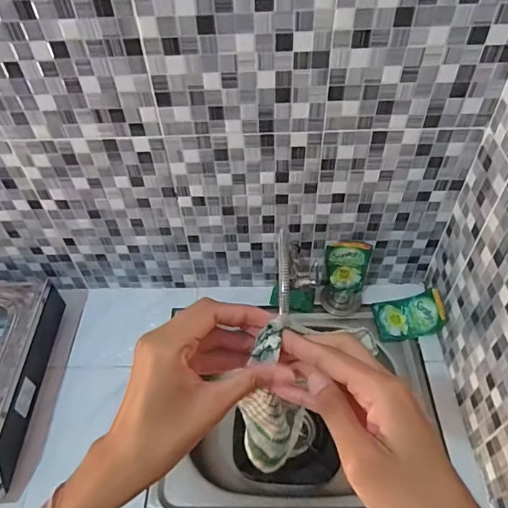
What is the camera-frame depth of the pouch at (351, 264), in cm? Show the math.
Opposite edges: (353, 241), (353, 292)
Real size across the view: about 10.4 cm
Apparent size = 292 - 241 = 51 px
Focal length: about 430 px
Distance from the camera = focal length * real size / apparent size = 430 * 10.4 / 51 = 87.7 cm
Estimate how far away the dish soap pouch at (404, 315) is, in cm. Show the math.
Opposite edges: (375, 326), (444, 307)
Real size across the view: about 14.5 cm
Apparent size = sqrt((444 - 375)^2 + (326 - 307)^2) = 72 px
Distance from the camera = focal length * real size / apparent size = 430 * 14.5 / 72 = 86.6 cm
